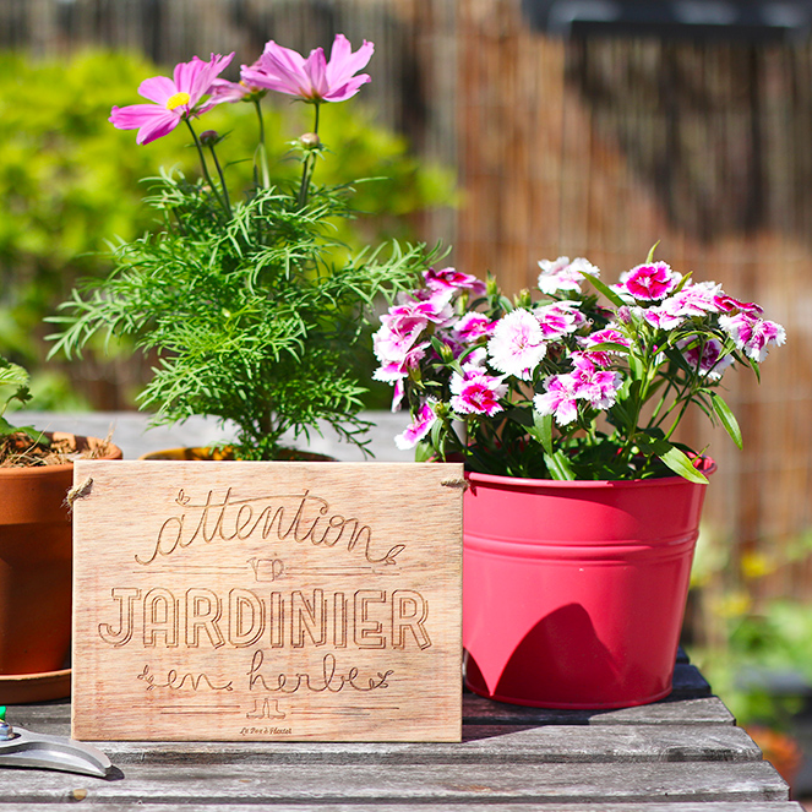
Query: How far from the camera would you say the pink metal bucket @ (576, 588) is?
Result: Around 843 millimeters
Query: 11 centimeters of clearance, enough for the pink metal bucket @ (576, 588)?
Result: Nope
